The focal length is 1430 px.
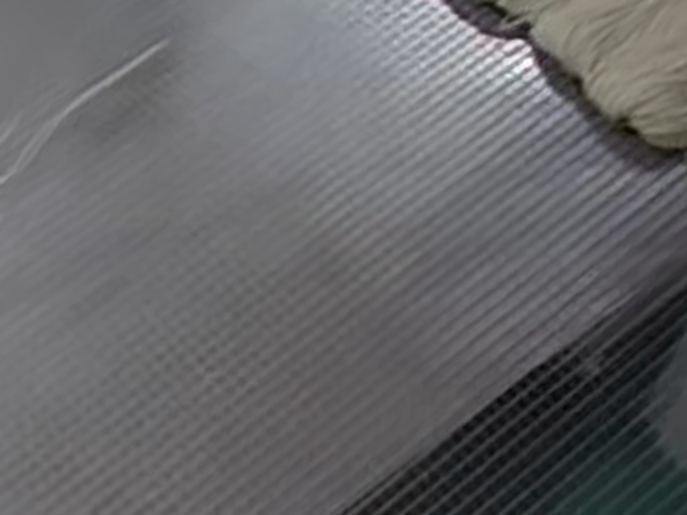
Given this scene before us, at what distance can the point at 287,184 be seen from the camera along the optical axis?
67.2cm

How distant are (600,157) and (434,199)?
8.0 cm

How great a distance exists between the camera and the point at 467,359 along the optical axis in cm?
62.2

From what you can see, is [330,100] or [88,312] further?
[330,100]

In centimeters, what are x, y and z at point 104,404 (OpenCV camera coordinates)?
(-10.2, 6.3, 60.4)

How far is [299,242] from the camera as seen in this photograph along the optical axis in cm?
65.4

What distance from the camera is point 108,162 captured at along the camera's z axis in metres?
0.665

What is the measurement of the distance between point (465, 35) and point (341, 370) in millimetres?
195

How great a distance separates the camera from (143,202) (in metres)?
0.656

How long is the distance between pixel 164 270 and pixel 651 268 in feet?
0.713

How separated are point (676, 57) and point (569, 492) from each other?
0.232 m

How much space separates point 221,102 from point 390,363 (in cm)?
15.9

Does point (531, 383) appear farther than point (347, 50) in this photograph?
No

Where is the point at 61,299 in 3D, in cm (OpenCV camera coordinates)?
(-12.5, 1.9, 62.7)

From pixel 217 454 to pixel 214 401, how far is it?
0.088 feet

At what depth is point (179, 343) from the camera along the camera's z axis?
623mm

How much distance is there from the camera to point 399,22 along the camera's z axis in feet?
2.362

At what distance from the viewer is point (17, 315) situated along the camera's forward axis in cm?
62.0

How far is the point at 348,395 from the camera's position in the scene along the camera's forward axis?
612 millimetres

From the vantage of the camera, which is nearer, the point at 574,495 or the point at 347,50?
the point at 574,495

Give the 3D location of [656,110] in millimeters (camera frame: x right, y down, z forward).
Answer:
(146, -69, 692)
